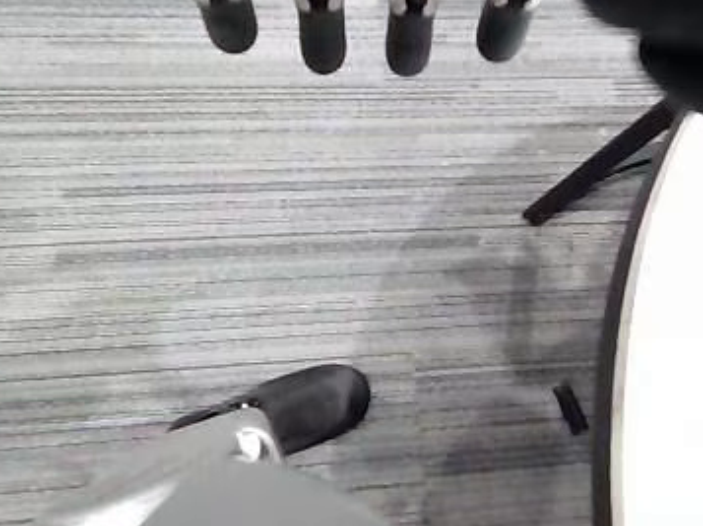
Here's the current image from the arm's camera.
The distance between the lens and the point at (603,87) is 0.636 m.
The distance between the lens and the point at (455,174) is 0.605 m.
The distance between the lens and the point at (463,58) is 0.633 m.
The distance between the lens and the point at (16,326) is 0.550 m.
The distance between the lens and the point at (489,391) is 0.563 m.
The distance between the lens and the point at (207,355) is 0.556 m.
